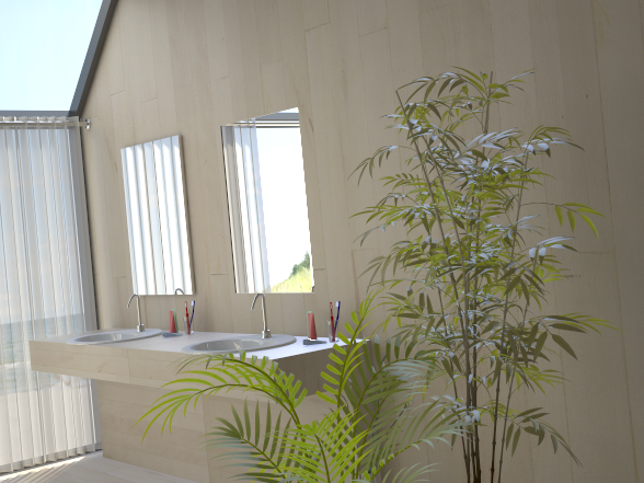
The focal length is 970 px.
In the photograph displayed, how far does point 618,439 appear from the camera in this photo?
3283 mm

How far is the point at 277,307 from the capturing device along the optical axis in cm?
474

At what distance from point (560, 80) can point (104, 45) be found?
3396 mm

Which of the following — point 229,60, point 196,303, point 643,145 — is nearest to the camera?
point 643,145

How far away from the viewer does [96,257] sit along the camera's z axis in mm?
6191

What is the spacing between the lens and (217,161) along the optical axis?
505 centimetres

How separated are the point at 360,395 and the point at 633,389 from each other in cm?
102

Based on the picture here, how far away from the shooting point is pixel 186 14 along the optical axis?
5.16 meters

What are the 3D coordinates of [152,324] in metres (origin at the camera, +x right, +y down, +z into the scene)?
(-0.98, 0.48, 5.71)

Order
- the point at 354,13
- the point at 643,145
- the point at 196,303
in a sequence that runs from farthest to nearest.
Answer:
the point at 196,303 > the point at 354,13 > the point at 643,145

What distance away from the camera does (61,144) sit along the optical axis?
6.05 metres

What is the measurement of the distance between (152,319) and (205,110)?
52.8 inches

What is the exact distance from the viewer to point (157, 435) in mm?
5488

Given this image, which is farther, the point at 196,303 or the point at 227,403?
the point at 196,303

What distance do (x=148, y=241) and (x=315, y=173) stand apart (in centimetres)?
157

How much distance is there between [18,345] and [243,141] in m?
2.03

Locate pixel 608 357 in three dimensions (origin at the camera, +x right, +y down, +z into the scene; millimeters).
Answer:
(978, 396, 3286)

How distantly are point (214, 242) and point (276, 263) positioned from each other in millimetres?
543

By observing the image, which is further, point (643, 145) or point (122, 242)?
point (122, 242)

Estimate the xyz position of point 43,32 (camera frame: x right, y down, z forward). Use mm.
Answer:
(-4494, -3382, 15745)

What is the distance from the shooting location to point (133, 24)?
5611mm

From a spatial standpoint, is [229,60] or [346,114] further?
[229,60]

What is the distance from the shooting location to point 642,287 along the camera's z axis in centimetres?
316
